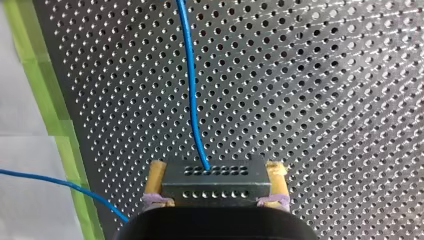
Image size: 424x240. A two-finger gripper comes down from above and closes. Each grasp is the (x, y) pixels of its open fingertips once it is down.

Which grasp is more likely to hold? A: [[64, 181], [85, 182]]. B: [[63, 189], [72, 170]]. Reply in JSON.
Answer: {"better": "B", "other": "finger_hits_object"}

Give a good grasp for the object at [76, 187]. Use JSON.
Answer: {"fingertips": [[72, 191], [76, 172]]}

